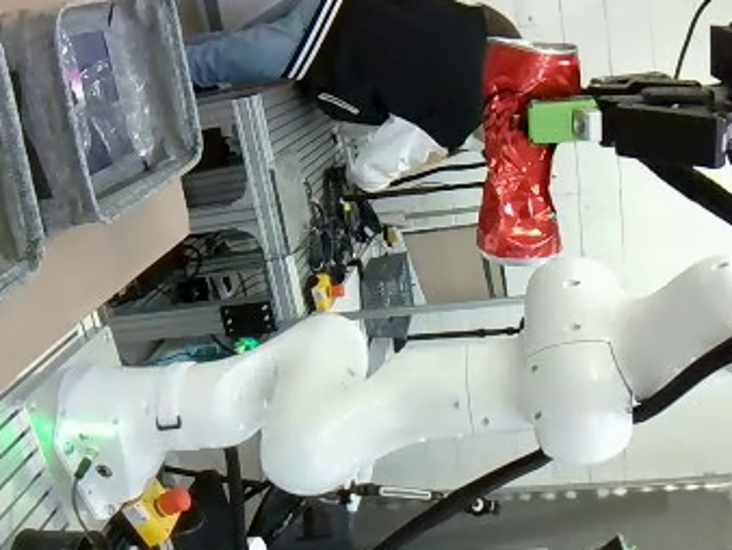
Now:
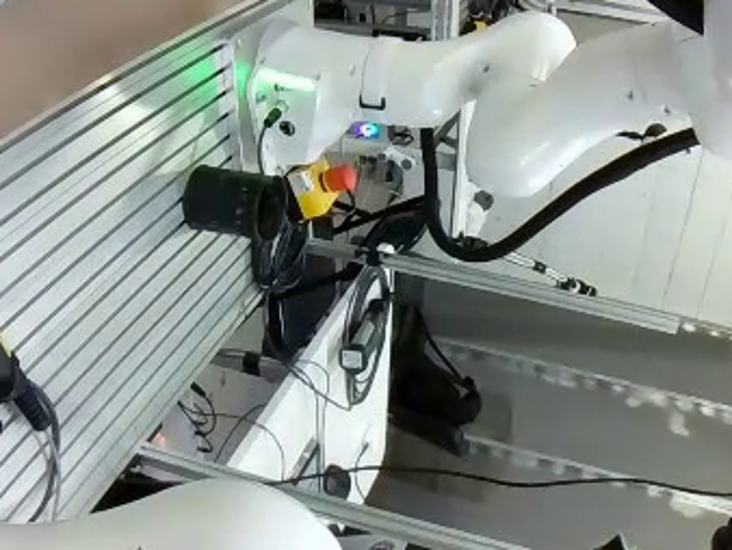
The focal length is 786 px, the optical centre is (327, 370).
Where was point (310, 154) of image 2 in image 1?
[133, 490]
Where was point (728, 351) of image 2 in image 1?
[665, 501]
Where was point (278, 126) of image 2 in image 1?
[94, 471]
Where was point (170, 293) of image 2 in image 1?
out of view
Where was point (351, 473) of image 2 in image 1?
out of view
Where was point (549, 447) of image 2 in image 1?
out of view
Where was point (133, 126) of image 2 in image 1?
out of view
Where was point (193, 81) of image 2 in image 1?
out of view
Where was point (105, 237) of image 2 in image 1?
out of view
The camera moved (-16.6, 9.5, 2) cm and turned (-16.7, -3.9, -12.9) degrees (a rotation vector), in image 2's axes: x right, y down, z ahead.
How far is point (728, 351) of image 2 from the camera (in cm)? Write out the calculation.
Match in image 1: (665, 501)
Lens distortion: too large to triangulate
Depth: about 397.4 cm
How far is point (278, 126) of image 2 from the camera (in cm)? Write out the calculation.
Match in image 1: (94, 471)
Lens distortion: too large to triangulate
Depth: about 100.9 cm
